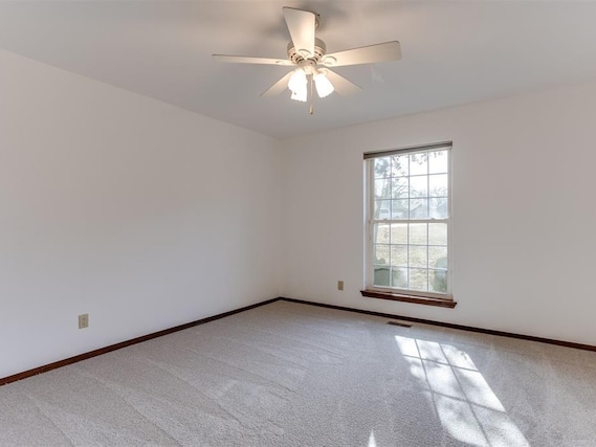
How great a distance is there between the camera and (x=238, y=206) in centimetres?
420

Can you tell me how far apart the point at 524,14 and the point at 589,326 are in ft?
8.53

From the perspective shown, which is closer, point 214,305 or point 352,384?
point 352,384

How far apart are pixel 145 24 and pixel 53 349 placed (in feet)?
8.07

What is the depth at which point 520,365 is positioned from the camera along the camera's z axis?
2.46 m

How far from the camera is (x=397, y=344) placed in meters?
2.95

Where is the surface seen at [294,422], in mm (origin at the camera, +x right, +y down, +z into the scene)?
(-16, 1113, 1849)

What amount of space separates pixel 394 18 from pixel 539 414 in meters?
2.47

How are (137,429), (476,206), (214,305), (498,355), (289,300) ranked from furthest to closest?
(289,300), (214,305), (476,206), (498,355), (137,429)

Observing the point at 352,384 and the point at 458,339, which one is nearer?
the point at 352,384

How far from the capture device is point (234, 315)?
3.97 meters

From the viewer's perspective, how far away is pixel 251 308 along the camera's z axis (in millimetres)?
4285

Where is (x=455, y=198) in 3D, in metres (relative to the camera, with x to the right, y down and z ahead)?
(1.66, -0.27, 3.41)

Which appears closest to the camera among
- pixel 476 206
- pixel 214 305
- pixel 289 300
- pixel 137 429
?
pixel 137 429

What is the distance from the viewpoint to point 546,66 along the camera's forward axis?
2.48 m

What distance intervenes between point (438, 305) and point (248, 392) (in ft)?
7.31

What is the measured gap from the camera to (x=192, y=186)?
12.0 feet

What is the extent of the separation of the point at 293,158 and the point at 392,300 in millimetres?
2330

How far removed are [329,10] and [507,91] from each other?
204 centimetres

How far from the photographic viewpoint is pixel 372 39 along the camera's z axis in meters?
2.17

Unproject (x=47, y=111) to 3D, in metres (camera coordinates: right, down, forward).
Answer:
(-1.92, -0.86, 2.62)

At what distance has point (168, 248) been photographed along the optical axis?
344 centimetres

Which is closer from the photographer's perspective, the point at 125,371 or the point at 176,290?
the point at 125,371
